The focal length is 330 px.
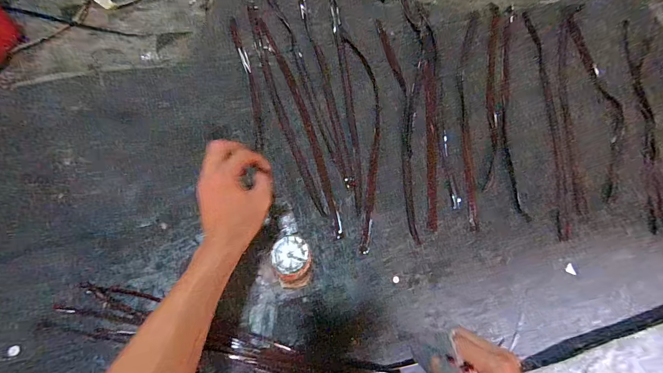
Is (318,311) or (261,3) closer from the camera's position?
(318,311)

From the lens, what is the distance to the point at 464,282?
578 mm

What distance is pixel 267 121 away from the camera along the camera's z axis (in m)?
0.62

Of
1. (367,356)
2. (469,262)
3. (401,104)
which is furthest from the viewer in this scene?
(401,104)

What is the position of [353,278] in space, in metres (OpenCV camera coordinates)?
(0.038, 0.157, 0.564)

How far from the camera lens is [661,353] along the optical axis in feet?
1.78

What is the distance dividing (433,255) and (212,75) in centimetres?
53.5

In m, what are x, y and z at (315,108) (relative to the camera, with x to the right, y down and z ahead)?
(-0.031, -0.153, 0.640)

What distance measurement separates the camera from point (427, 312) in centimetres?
55.6

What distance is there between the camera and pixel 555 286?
1.915 ft

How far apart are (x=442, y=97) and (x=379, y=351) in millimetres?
488

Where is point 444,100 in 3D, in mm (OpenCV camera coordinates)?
(227, -172, 659)

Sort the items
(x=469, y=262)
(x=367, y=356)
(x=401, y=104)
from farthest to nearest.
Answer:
(x=401, y=104), (x=469, y=262), (x=367, y=356)

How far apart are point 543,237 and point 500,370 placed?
0.36 meters

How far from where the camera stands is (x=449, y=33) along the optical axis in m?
0.70

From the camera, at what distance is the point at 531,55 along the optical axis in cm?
70.0

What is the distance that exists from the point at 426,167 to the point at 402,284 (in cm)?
21.9

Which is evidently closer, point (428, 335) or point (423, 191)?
point (428, 335)

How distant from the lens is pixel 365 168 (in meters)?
0.61

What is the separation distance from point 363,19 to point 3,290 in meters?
0.79

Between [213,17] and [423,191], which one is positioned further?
[213,17]

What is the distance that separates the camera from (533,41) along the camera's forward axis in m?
0.70

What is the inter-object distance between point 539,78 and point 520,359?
531mm
